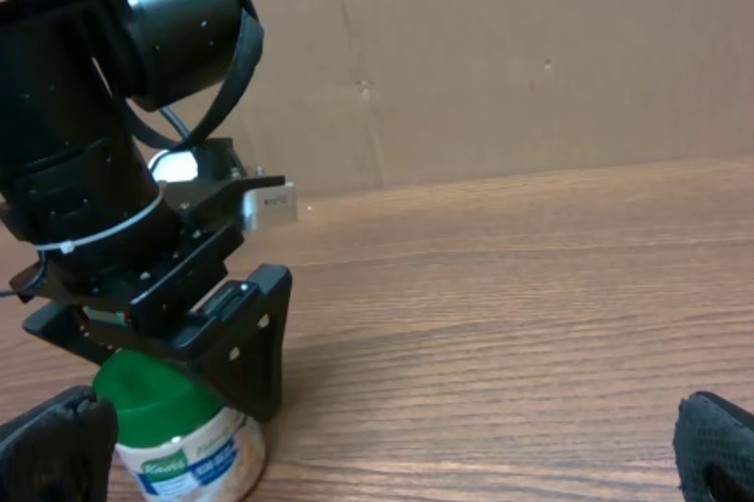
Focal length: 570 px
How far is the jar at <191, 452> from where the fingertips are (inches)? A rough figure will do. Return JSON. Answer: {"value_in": 9}
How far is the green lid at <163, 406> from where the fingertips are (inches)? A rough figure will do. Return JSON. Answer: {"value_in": 8}
